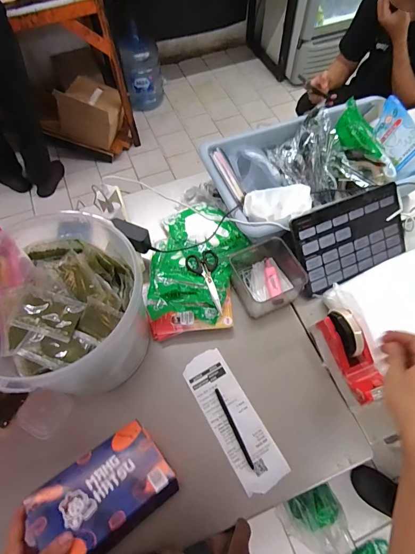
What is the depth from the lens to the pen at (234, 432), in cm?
56.8
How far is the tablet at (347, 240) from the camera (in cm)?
68.5
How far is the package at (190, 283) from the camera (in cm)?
71.0
